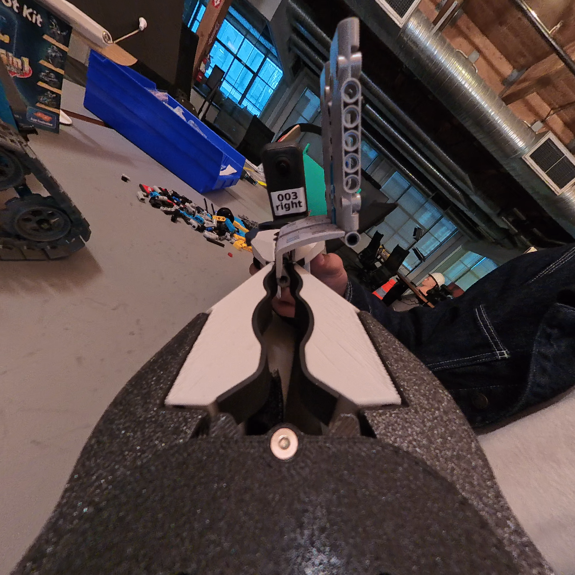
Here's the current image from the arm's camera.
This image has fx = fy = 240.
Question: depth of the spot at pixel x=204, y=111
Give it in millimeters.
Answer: About 3784 mm

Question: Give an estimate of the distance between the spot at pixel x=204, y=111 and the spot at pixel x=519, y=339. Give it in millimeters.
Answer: About 4762 mm

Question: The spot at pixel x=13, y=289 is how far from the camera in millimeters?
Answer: About 157 mm

